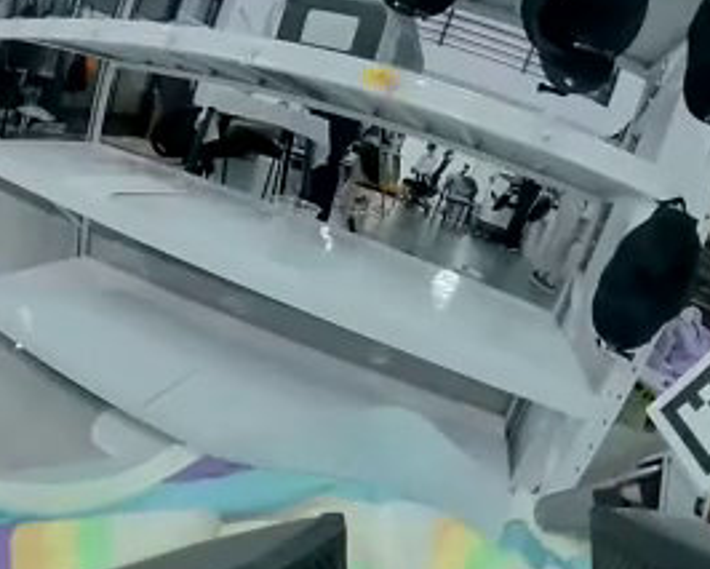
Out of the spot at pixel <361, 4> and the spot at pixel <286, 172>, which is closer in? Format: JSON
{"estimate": "spot at pixel <361, 4>"}

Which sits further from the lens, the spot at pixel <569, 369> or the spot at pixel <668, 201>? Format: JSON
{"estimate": "spot at pixel <569, 369>"}

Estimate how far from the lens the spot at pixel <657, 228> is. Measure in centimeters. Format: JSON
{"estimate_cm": 48.2}

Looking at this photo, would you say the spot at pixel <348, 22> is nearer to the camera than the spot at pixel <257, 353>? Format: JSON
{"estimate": true}

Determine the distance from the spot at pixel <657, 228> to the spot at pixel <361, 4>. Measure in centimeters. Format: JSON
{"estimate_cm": 75.2}

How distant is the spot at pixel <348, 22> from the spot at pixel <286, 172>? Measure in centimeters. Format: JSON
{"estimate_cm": 244.7}

